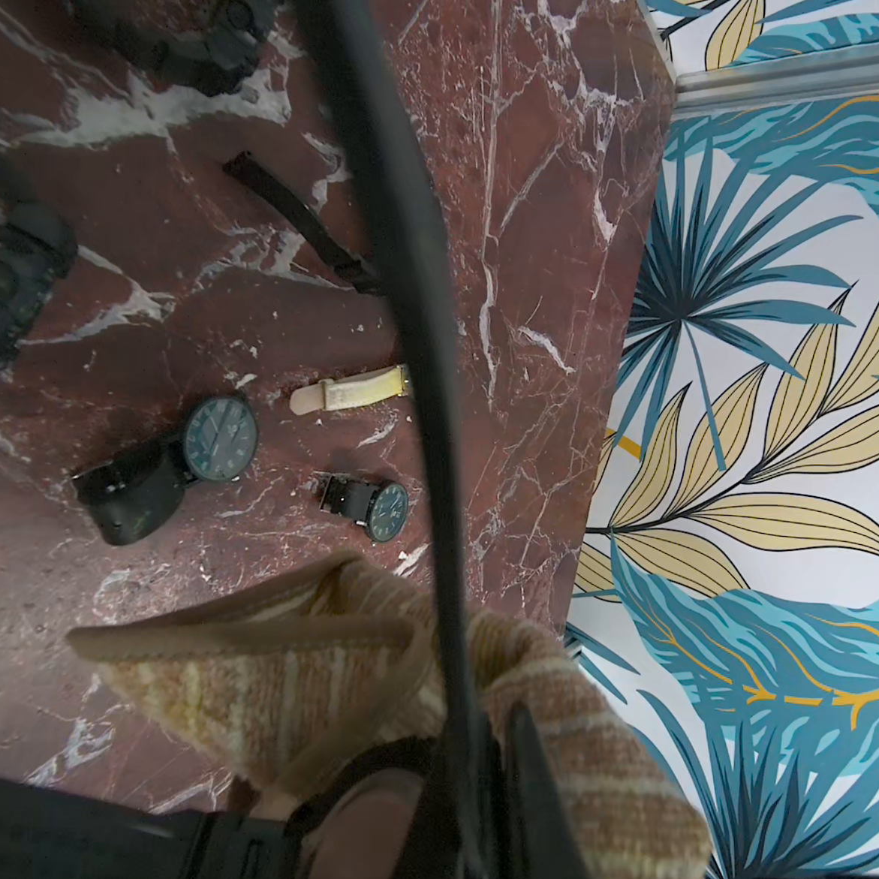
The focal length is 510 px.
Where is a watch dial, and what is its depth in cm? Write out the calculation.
Location: (221, 433)
Endpoints: (220, 397), (220, 481)
Size in pixels = 481 - 397 = 84 px
True size ≈ 3.8 cm
Distance from the camera = focal length * true size / size in pixels = 510 * 3.8 / 84 = 23.1 cm
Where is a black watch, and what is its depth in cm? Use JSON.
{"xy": [377, 505], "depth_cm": 33.6}
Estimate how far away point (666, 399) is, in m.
0.695
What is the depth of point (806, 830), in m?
0.589
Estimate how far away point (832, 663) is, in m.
0.576
